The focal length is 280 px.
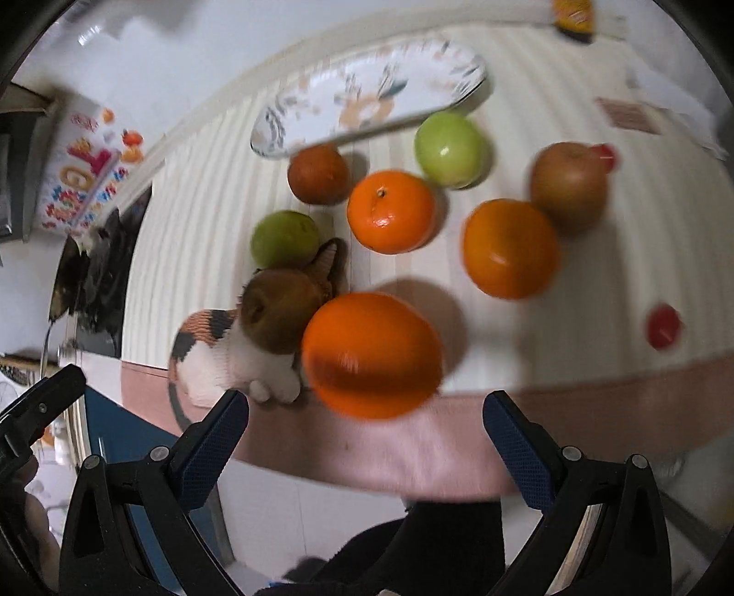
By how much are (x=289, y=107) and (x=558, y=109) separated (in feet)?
1.040

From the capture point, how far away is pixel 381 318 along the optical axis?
5.61 inches

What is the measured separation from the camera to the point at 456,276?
18.8cm

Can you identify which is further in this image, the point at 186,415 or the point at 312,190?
the point at 186,415

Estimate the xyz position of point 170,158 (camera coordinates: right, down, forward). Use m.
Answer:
(-0.432, -0.338, 0.450)

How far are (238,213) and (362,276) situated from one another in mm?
186

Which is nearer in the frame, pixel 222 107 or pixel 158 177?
pixel 222 107

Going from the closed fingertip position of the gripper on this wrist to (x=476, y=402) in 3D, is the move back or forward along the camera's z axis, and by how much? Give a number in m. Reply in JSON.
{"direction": "forward", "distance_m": 0.039}

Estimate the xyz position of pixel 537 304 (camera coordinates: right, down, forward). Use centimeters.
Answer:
(11.4, -0.4, 16.3)

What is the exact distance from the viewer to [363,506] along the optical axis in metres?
0.869

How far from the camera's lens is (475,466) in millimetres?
159

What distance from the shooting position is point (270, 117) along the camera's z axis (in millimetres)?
286

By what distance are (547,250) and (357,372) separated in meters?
0.124

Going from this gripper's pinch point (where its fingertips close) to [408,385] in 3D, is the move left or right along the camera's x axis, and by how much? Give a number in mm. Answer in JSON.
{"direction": "right", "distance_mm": 21}

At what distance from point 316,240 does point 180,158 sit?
1.554 ft

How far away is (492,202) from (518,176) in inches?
2.83

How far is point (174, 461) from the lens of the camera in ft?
0.197

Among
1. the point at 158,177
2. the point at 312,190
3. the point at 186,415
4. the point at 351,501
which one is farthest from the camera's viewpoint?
the point at 351,501

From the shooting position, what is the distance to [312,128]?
0.873 feet

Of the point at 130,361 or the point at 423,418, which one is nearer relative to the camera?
the point at 423,418

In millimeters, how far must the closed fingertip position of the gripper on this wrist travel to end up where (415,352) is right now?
30

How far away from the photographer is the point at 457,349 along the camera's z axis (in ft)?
0.589

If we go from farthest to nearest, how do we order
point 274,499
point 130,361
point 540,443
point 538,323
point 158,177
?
point 274,499, point 158,177, point 130,361, point 538,323, point 540,443

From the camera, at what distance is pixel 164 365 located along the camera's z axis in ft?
1.006

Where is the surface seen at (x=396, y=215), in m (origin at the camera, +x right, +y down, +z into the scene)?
(0.019, -0.062, 0.174)

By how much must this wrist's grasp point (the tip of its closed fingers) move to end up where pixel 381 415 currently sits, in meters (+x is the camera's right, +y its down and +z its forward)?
(0.007, 0.019, 0.016)
